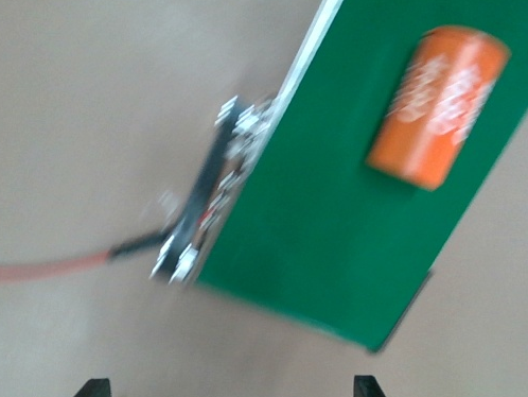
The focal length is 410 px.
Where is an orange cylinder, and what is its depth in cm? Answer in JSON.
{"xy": [456, 66], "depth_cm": 23.3}
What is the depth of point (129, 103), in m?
0.294
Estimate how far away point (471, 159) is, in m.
0.272
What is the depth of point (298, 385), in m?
0.394
